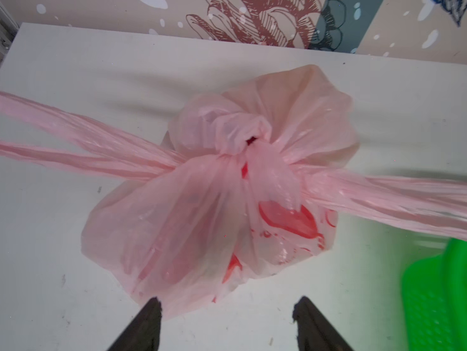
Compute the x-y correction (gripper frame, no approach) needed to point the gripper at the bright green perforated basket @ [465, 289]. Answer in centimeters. Right by 19.5 cm / down by 6.1 cm
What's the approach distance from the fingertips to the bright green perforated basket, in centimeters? 5.7 cm
